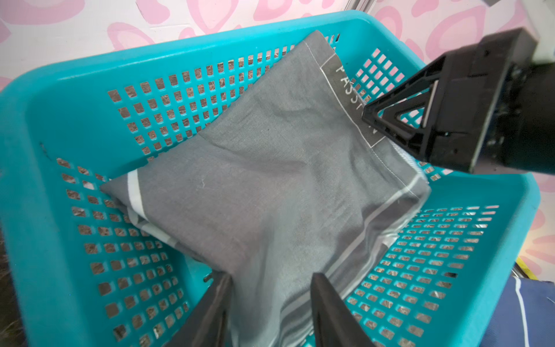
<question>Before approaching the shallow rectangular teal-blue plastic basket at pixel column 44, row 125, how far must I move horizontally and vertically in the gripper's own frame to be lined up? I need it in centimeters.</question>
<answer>left: 13.5 centimeters; up: 5.9 centimeters</answer>
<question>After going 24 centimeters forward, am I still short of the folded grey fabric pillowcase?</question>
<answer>no</answer>
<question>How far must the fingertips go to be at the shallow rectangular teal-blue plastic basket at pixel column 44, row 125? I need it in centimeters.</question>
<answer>15.7 centimeters</answer>
